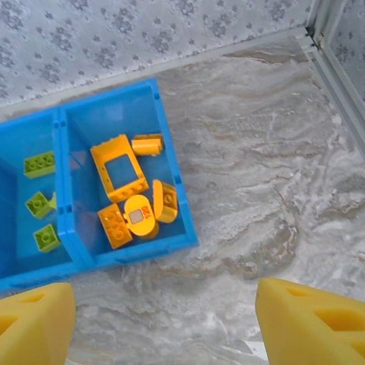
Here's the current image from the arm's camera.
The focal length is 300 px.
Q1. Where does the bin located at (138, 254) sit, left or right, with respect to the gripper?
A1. left

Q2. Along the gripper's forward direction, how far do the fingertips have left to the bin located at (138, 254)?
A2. 0.249 m

